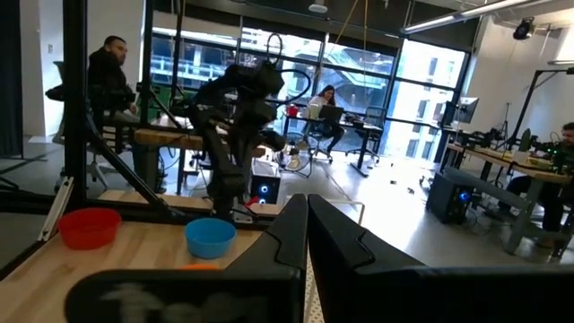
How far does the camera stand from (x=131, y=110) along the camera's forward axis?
1.78m

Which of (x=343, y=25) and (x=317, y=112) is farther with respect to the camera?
(x=343, y=25)

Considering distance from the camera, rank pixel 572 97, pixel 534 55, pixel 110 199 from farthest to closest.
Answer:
pixel 534 55, pixel 572 97, pixel 110 199

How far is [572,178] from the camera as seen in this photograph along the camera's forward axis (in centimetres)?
265.2

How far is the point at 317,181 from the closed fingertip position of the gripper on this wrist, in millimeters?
3944

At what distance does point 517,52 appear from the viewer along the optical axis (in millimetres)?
4528

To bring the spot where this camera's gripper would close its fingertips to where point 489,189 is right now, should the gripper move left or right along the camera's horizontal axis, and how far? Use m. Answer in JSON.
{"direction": "right", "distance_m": 2.228}

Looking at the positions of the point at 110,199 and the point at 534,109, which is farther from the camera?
the point at 534,109

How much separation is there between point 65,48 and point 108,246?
439 millimetres

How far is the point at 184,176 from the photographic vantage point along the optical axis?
3.11 metres

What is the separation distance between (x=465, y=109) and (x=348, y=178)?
6.176 ft

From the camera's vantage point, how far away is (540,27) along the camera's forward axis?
4.43 metres

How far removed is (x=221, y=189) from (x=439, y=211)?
3399 mm

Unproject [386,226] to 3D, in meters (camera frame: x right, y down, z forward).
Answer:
(1.049, 0.690, 3.028)

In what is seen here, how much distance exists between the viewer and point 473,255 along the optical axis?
2.74m

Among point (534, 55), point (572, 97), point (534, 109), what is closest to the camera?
point (572, 97)

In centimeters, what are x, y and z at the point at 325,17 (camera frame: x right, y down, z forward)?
(62.3, -221.9, 453.3)

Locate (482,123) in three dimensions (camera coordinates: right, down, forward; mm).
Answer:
(3198, -592, 4681)

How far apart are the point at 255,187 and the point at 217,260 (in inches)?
69.89

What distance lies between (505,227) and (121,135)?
3.87 meters

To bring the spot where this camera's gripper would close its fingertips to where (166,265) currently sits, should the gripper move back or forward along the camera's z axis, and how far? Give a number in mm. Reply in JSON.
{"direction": "forward", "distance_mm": 500}

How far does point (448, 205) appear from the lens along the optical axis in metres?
3.32

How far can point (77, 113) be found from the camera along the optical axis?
65.5 centimetres

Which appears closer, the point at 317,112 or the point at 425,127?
the point at 317,112

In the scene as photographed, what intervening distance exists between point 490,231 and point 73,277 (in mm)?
3952

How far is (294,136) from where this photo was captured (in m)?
4.50

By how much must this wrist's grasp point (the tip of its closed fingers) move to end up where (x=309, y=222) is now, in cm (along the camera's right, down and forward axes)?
(-0.3, 0.1, -1.9)
